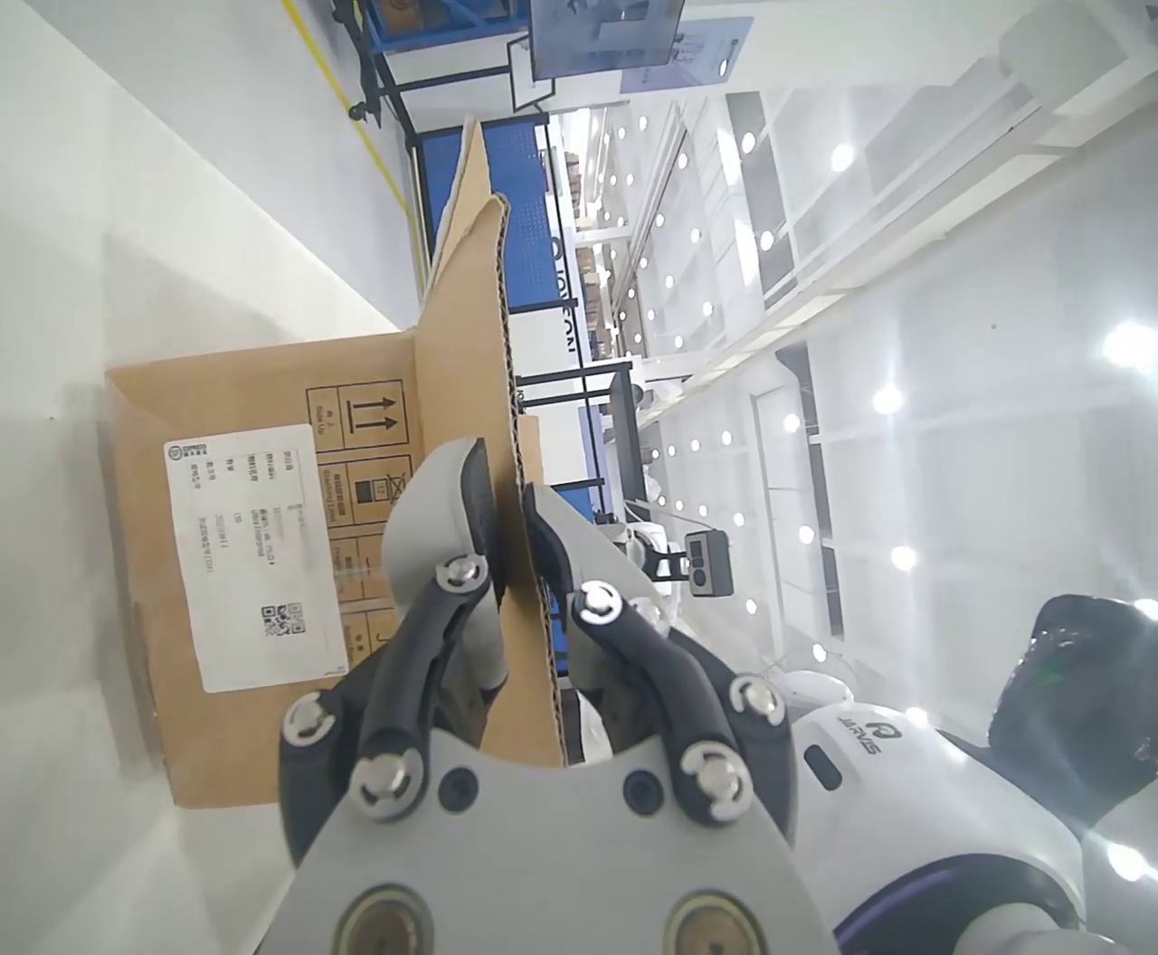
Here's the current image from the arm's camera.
For it to be horizontally centred in the picture, the white label located at 242,492 would have to travel to the right.
to get centred horizontally in the frame, the brown cardboard box located at 375,402 needs to go right.
